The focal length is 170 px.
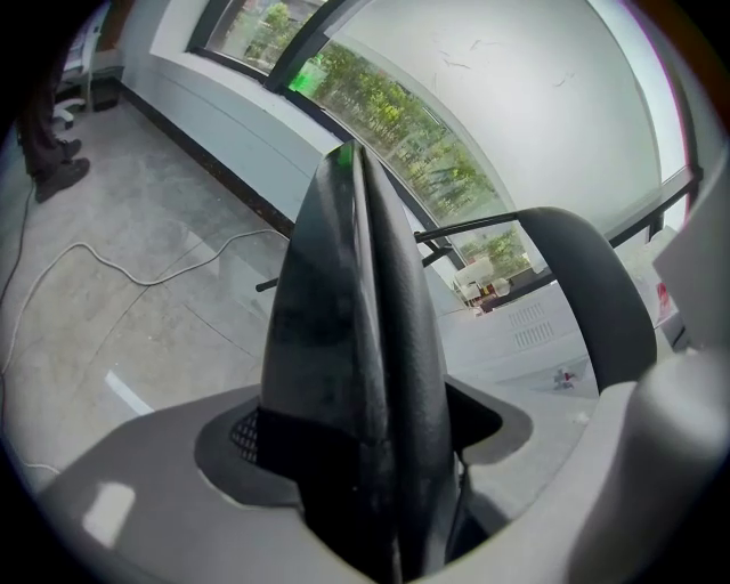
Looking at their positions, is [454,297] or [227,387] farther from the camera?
[454,297]

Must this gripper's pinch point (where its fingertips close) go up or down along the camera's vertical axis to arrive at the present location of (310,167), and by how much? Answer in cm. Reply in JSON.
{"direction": "up", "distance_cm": 45.6}

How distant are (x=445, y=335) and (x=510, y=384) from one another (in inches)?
12.89

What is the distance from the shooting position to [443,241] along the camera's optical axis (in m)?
0.821

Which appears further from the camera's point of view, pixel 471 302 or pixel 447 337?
pixel 471 302

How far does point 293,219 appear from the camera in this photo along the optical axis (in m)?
0.617

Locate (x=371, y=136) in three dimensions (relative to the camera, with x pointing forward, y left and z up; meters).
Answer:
(0.638, -0.025, 0.732)

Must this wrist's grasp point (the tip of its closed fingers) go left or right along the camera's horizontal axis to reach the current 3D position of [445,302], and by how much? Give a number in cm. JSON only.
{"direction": "right", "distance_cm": 33.5}

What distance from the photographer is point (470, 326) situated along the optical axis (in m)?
0.605

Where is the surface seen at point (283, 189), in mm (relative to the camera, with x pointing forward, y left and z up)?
(537, 299, 376)

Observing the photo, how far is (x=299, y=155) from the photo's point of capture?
0.442 metres

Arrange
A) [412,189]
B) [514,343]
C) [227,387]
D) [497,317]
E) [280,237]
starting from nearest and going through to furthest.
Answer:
1. [227,387]
2. [514,343]
3. [497,317]
4. [280,237]
5. [412,189]

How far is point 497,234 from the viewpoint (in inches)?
34.02

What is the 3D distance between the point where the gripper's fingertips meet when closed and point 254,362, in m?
0.496

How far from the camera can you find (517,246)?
839mm

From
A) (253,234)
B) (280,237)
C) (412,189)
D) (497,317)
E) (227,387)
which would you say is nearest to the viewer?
(227,387)

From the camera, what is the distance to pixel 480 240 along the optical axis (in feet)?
3.054

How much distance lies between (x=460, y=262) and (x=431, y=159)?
1.821 ft

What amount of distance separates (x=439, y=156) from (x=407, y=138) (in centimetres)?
16.9

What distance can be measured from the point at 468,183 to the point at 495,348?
2.463 feet

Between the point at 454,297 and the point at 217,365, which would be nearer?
the point at 217,365

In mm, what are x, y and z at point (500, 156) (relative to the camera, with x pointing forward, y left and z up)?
(518, -585, 597)

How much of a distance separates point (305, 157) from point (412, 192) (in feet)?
1.678

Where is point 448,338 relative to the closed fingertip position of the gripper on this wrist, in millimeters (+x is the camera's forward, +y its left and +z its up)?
(549, -333, -132)

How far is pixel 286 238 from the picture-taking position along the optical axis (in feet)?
2.253

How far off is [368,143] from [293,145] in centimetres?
41.8

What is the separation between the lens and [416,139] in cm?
61.2
